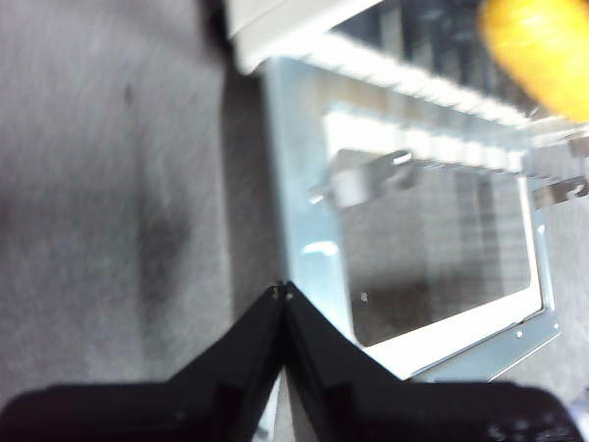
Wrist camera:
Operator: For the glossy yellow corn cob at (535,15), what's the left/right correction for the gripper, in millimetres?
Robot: 108 millimetres to the right
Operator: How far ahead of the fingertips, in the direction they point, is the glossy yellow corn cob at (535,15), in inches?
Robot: approx. 4.1 inches
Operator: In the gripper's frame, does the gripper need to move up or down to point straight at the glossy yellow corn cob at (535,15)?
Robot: up
